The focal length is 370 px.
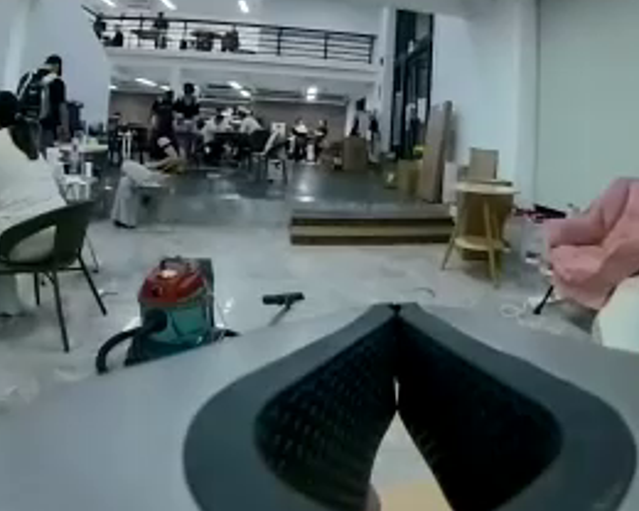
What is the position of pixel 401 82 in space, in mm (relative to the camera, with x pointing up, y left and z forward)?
(2465, -1158, 4851)

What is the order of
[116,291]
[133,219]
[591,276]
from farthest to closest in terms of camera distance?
[133,219] → [116,291] → [591,276]

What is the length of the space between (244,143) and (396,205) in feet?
8.125

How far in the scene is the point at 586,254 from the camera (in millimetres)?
1743

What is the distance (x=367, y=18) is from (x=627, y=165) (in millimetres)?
4208

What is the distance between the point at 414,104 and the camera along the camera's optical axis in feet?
16.124

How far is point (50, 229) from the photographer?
1.585 m

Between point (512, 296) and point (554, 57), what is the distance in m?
2.072

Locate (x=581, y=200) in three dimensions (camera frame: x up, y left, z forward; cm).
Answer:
(31.4, -201.8, 246.1)

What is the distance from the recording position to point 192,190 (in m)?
4.265

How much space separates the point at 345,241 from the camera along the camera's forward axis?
12.138 ft

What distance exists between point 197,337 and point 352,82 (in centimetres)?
441.5

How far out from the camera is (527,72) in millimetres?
2720

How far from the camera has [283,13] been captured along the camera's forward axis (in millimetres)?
4568

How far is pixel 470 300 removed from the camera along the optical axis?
240.2cm

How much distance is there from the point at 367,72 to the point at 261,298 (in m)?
3.845

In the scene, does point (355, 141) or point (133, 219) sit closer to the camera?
point (133, 219)

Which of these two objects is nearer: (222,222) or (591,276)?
(591,276)

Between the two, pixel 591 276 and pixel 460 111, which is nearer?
pixel 591 276

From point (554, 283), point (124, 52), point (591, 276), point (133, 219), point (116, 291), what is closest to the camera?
point (591, 276)

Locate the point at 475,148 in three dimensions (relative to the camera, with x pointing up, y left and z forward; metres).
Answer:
(1.108, -1.702, 3.711)

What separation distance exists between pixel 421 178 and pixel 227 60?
3153 millimetres

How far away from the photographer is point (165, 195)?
13.325ft
